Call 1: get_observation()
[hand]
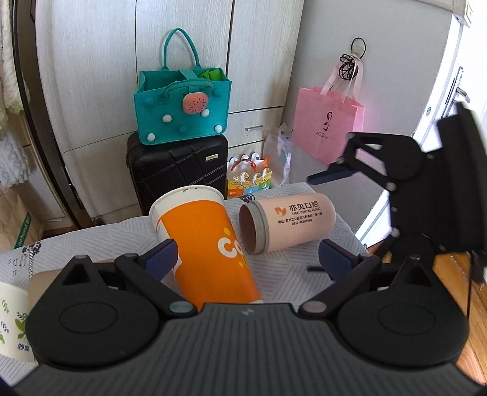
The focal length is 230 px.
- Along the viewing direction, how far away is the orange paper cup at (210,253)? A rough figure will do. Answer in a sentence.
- The distance between the camera and the orange paper cup at (210,253) comes out to 186 millimeters.
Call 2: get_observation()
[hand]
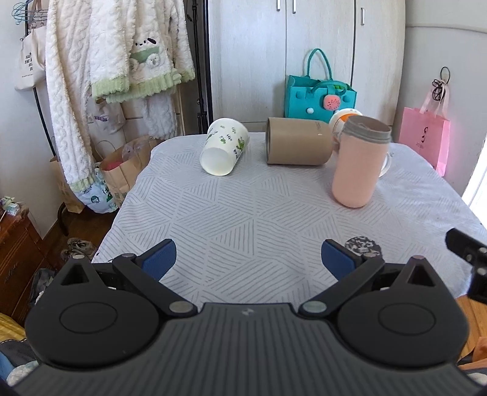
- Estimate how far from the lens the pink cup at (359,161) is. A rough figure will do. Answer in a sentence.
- The camera depth at the pink cup at (359,161) is 256 millimeters.
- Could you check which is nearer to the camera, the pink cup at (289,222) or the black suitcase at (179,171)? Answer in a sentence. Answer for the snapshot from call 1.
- Between the black suitcase at (179,171) and the pink cup at (289,222), the nearer to the camera turns out to be the pink cup.
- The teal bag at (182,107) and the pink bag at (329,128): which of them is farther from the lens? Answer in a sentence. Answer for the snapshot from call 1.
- Of the teal bag at (182,107) and the pink bag at (329,128), the camera is farther from the pink bag.
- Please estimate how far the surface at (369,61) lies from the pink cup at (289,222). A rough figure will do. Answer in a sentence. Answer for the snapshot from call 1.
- The segment joining the surface at (369,61) and the pink cup at (289,222) has a length of 810 millimeters.
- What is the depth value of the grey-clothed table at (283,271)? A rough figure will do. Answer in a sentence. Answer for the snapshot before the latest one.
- The image puts the grey-clothed table at (283,271) at a depth of 257 millimeters.
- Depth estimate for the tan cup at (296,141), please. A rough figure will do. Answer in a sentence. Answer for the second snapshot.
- The image puts the tan cup at (296,141) at a depth of 352 millimeters.
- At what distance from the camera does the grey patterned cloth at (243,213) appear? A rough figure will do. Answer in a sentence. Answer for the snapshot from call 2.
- Measured from the camera, the grey patterned cloth at (243,213) is 298 millimeters away.
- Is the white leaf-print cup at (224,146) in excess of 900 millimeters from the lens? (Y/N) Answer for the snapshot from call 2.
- N
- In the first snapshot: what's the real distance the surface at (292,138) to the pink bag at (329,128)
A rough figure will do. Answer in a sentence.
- Measured in 3D, the distance from the surface at (292,138) to the pink bag at (329,128) is 228 millimeters.
